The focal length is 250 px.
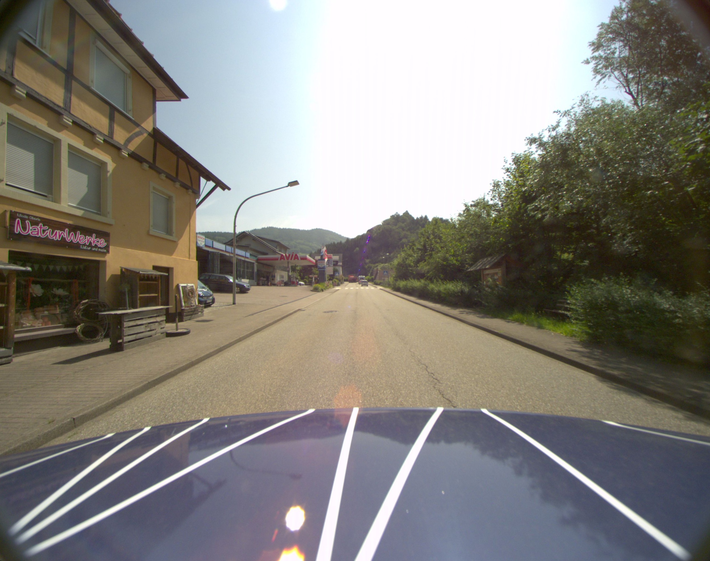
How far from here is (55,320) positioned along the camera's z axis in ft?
19.6

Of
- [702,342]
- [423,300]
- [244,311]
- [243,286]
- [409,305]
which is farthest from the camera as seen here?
[243,286]

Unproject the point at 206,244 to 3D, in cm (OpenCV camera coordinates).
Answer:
(-1550, -399, 2570)

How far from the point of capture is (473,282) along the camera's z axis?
15.6 meters

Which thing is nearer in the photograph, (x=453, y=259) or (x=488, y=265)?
(x=488, y=265)

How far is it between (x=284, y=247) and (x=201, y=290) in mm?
41702

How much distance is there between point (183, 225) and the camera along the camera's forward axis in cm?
1006

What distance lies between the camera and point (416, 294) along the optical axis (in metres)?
23.0

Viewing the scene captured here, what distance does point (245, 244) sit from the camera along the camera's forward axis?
1868 inches

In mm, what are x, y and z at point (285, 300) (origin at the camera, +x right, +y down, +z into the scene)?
(-5595, 1367, 19753)

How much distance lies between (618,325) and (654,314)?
2.09 feet

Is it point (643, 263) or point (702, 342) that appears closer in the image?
point (702, 342)

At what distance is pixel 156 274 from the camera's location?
8.84 m

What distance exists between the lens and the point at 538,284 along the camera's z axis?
11826 millimetres

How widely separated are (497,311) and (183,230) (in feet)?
43.6

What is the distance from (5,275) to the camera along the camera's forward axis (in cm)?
448

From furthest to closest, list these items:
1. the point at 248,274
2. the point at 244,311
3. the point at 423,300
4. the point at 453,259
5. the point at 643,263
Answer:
the point at 248,274
the point at 423,300
the point at 453,259
the point at 244,311
the point at 643,263

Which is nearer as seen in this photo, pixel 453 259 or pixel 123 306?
pixel 123 306

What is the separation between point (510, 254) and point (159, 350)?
1404 centimetres

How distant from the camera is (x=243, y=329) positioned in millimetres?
8677

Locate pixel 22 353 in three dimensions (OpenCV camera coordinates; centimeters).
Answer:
(-687, 145, 512)

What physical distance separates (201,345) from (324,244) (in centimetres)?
3486

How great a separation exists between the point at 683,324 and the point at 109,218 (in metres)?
12.9
